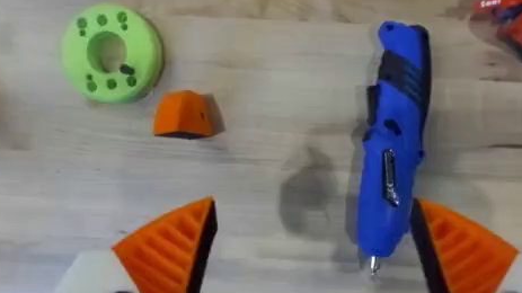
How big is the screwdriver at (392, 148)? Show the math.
True size ≈ 19.8 cm
Edge pixels: (382, 257), (405, 25)
Size in the image = √((405 − 382)² + (257 − 25)²) = 233 px
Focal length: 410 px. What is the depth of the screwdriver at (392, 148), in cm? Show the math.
Distance = focal length × true size ÷ size in the image = 410 × 19.8 ÷ 233 = 34.8 cm
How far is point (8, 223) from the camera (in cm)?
41.6
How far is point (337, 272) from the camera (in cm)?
40.2
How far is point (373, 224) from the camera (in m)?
0.35
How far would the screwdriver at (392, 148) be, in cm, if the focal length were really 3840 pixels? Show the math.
Distance = focal length × true size ÷ size in the image = 3840 × 19.8 ÷ 233 = 326.3 cm
